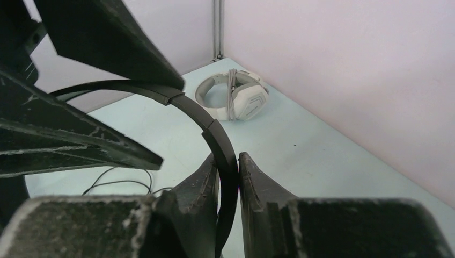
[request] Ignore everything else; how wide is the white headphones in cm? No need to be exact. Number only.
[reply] 21
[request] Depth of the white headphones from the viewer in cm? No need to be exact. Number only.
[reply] 60
